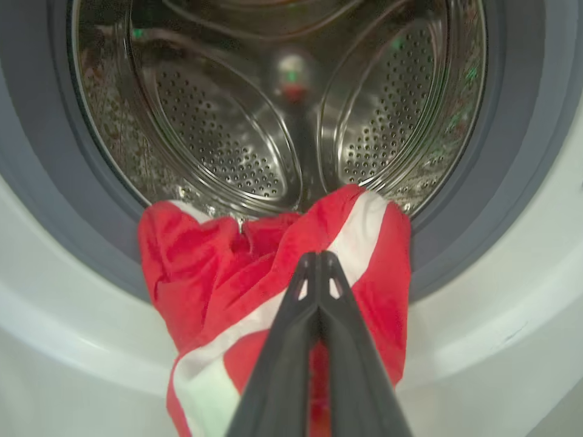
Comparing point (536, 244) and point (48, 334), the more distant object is point (48, 334).
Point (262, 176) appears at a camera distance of 21 in.
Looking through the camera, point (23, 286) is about 9 in away.
